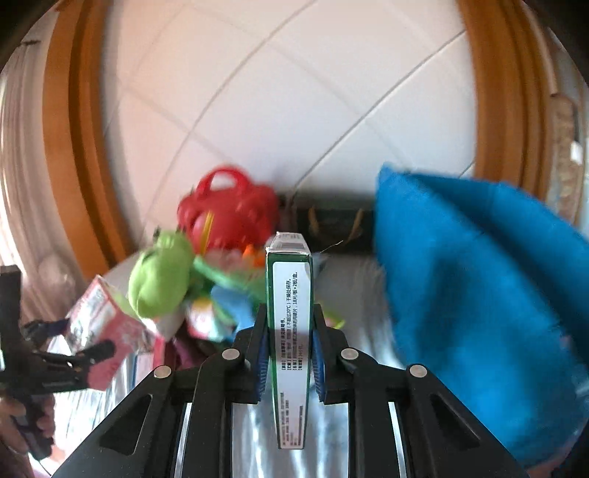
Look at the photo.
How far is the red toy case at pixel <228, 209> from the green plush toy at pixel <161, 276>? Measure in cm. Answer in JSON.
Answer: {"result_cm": 30.4}
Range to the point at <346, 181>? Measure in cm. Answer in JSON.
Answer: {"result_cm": 73.0}
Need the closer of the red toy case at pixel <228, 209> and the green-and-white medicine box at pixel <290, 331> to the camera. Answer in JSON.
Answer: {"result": "green-and-white medicine box"}
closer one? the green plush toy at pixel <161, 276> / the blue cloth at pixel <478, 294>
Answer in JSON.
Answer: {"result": "blue cloth"}
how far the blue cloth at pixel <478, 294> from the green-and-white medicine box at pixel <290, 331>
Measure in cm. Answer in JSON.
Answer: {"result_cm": 17.9}
